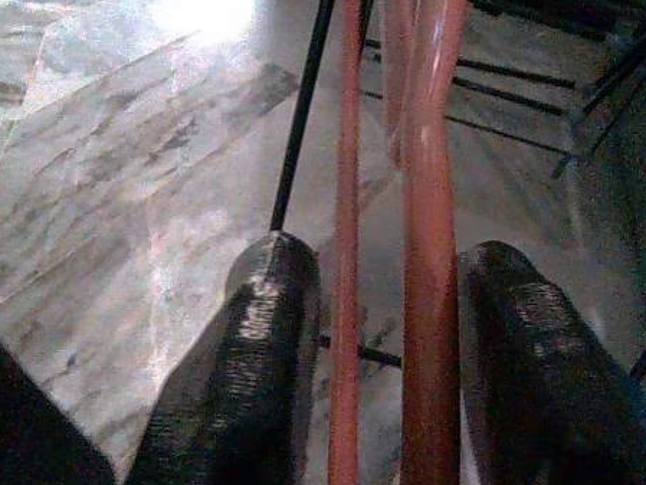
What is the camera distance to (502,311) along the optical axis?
0.233ft

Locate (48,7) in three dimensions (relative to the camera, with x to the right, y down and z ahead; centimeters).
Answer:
(-60.5, -51.7, 131.3)

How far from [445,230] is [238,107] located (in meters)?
1.15

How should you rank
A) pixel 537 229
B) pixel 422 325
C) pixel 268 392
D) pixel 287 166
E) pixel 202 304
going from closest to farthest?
pixel 268 392 < pixel 422 325 < pixel 287 166 < pixel 202 304 < pixel 537 229

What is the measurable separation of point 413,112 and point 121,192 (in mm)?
982

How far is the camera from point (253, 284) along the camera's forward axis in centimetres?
7.9

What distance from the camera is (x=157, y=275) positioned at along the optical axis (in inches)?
36.11

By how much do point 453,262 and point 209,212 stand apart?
0.95m

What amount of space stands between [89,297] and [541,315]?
2.932ft

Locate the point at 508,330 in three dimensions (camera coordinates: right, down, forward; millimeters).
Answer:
(22, 10, 69)

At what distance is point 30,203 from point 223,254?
12.87 inches

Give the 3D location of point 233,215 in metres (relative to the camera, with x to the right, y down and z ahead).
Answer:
(-0.154, -0.047, 1.016)

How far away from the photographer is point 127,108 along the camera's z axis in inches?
45.05

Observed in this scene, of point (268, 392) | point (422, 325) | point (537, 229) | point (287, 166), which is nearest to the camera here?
point (268, 392)

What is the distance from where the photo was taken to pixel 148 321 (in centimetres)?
86.6

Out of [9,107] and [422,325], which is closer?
[422,325]

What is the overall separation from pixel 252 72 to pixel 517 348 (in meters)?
1.28

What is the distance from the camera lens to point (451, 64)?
0.347 ft

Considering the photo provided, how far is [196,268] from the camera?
0.94 meters

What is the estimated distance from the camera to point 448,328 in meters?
0.09

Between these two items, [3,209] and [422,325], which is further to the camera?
[3,209]

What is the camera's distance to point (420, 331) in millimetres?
86

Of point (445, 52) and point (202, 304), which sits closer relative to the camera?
point (445, 52)
